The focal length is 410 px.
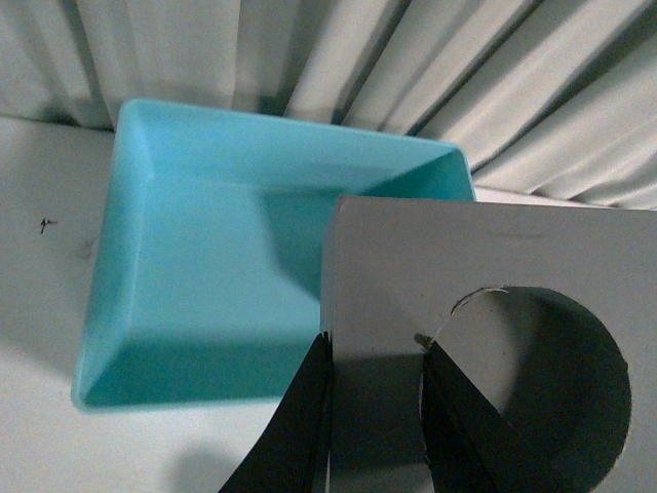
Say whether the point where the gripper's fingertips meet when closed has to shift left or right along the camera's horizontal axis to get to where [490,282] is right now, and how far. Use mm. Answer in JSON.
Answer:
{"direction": "right", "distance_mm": 30}

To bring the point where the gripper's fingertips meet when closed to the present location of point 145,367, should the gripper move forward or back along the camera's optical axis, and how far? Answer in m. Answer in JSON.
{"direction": "forward", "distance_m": 0.233}

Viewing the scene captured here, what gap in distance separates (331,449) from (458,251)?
53mm

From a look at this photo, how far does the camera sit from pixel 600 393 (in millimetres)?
103

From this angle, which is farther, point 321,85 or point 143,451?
point 321,85

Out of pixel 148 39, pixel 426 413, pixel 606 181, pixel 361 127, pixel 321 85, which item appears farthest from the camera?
pixel 606 181

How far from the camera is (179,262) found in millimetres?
380

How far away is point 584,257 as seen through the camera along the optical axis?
0.333 feet

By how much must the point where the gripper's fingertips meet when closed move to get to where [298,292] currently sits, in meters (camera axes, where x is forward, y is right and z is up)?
(0.303, -0.039, -0.018)

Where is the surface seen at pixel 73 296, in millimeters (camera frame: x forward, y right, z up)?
(345, -216, -37)

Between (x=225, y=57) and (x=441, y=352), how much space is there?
31.4cm

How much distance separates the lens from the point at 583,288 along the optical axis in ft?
0.328

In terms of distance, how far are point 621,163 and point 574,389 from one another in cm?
52.0

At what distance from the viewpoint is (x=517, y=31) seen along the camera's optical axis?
1.062 feet

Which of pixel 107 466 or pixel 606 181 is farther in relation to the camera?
pixel 606 181

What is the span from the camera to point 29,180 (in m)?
0.375

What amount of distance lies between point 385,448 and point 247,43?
0.331 m

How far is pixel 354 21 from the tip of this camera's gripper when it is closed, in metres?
0.282

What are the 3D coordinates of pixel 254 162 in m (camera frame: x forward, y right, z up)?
(0.402, -0.073, 0.088)

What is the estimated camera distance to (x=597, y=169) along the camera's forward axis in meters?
0.517

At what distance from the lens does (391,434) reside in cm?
8.7

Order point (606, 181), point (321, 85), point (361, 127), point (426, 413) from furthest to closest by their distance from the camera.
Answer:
1. point (606, 181)
2. point (361, 127)
3. point (321, 85)
4. point (426, 413)

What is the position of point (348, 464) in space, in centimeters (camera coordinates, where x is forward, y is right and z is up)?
(8.6, 0.4, -4.5)

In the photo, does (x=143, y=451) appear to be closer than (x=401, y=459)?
No

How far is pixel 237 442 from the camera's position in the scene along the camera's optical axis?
13.23 inches

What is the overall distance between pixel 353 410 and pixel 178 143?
339 millimetres

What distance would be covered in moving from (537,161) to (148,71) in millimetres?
425
